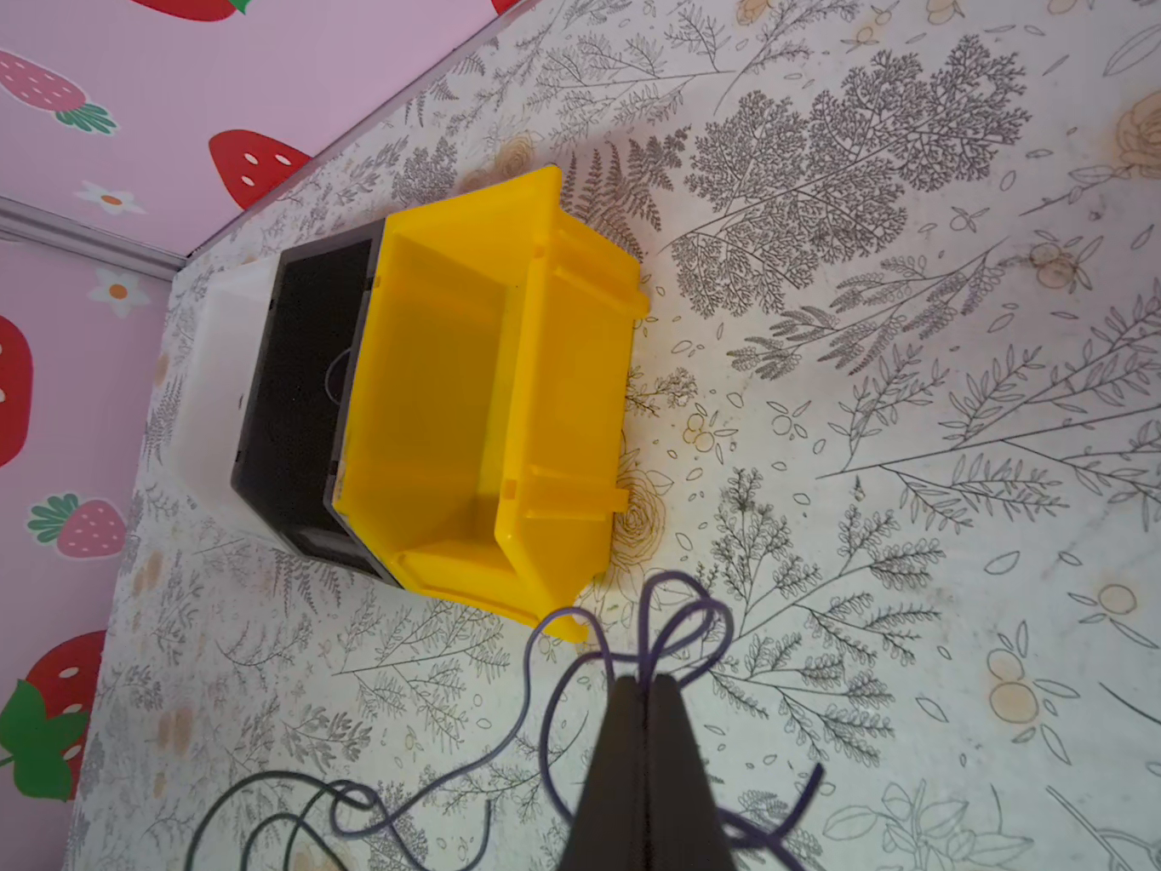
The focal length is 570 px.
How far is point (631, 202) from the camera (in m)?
0.313
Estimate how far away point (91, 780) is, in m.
0.581
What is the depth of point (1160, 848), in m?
0.155
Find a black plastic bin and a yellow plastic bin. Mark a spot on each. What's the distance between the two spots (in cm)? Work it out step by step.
Black plastic bin: pixel (285, 467), depth ≈ 36.1 cm
Yellow plastic bin: pixel (478, 492), depth ≈ 33.2 cm
Gap across the image ≈ 13.1 cm
Depth gap = 36.1 − 33.2 = 2.9 cm
Total distance = √(gap across the image² + depth gap²) = √(13.1² + 2.9²) = 13.4 cm
